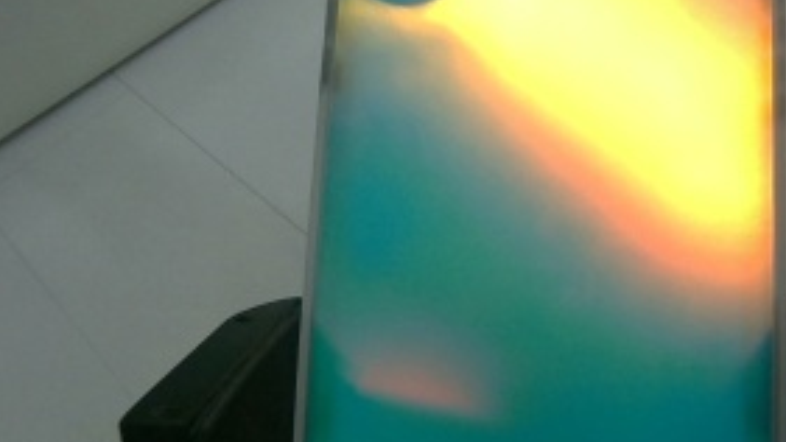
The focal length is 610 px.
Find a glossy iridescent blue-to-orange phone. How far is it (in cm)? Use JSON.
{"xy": [546, 317], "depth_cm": 8.3}
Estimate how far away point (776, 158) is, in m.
0.086
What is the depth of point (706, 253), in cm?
8.4
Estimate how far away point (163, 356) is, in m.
0.238
